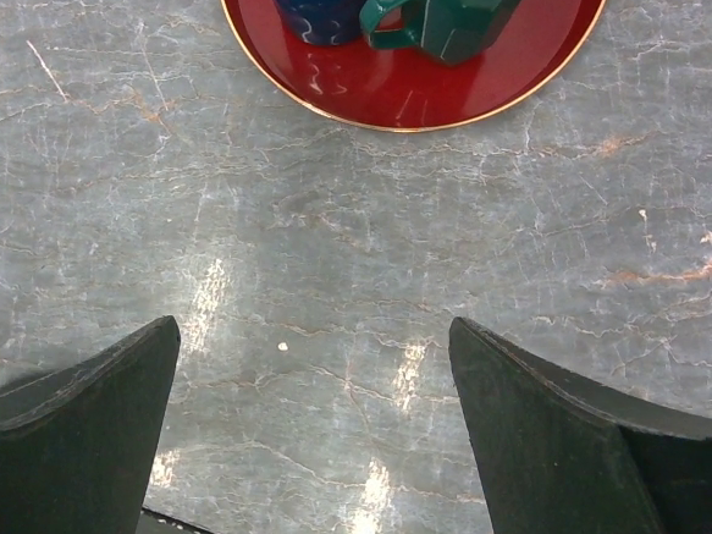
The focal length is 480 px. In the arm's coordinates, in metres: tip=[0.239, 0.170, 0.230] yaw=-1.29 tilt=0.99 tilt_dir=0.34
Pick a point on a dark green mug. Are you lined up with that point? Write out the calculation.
Dark green mug: pixel (452, 10)
Spot straight below the gripper: (345, 323)
Offset right in the picture: about 0.071 m
Offset up in the picture: about 0.184 m
Picture right, in the arm's axes = (cos(yaw), sin(yaw)) = (cos(-1.29), sin(-1.29)) = (0.277, -0.961)
Picture up, in the arm's axes = (-sin(yaw), cos(yaw)) = (0.961, 0.277)
Move = offset right * picture right + offset up * picture up = 0.071 * (0.277, -0.961) + 0.184 * (0.961, 0.277) = (0.196, -0.017) m
New position = tip + move = (0.239, 0.170) + (0.196, -0.017) = (0.435, 0.153) m
Length of the move = sqrt(0.196^2 + (-0.017)^2) = 0.197 m
Lined up (within 0.02 m)? 0.197 >= 0.02, so no
